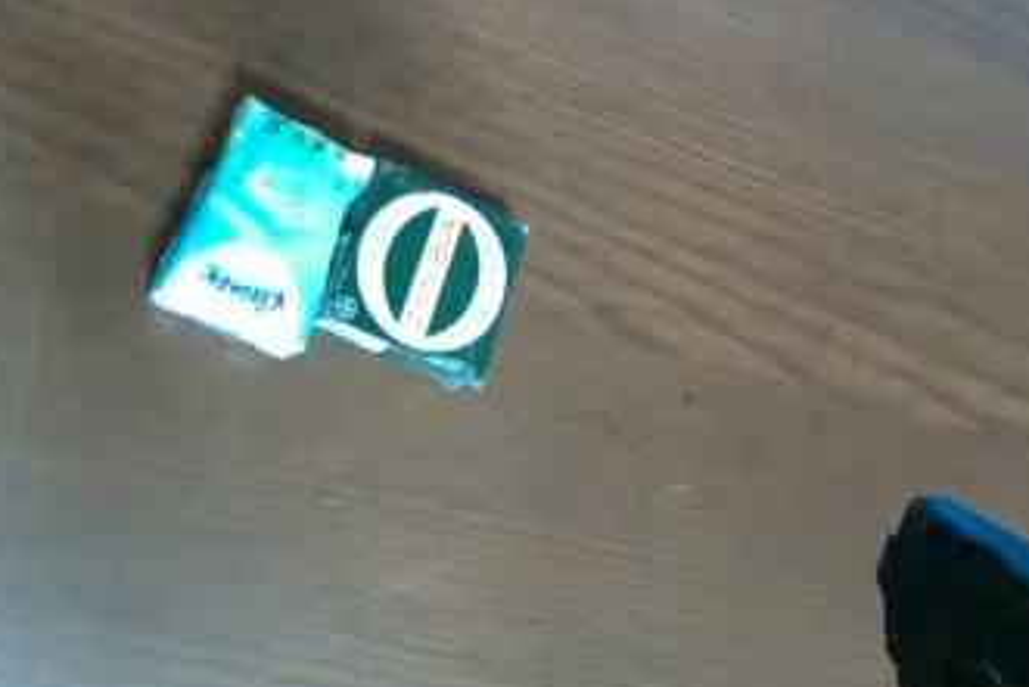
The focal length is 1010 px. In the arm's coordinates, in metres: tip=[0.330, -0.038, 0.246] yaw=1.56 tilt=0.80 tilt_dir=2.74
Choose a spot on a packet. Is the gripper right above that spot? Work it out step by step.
Packet: pixel (244, 272)
Going straight down, the gripper lands at: (92, 499)
Error right in the picture ≈ 0.038 m
Error up in the picture ≈ 0.072 m
Picture right, in the arm's axes = (cos(yaw), sin(yaw)) = (cos(1.56), sin(1.56)) = (0.011, 1.000)
Picture up, in the arm's axes = (-sin(yaw), cos(yaw)) = (-1.000, 0.011)
Move = error right · picture right + error up · picture up = 0.038 · (0.011, 1.000) + 0.072 · (-1.000, 0.011) = (-0.072, 0.039) m
Target = tip + move = (0.330, -0.038) + (-0.072, 0.039) = (0.258, 0.001) m
Distance to move = √((-0.072)² + 0.039²) = 0.082 m
Lined up (within 0.02 m)? 0.082 ≥ 0.02, so no
